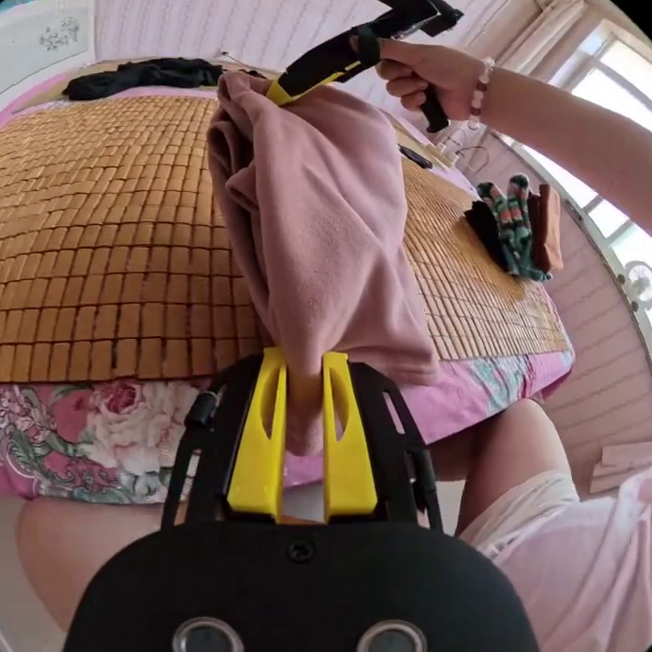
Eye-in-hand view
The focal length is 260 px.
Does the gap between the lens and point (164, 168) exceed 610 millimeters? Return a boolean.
False
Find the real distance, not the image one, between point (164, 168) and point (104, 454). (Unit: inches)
14.5 inches.
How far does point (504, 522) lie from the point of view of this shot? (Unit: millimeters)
196 millimeters.
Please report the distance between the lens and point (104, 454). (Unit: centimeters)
13.3 centimeters.
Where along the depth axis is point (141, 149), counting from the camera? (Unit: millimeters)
297 millimeters.
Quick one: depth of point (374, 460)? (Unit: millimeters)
70 millimeters.
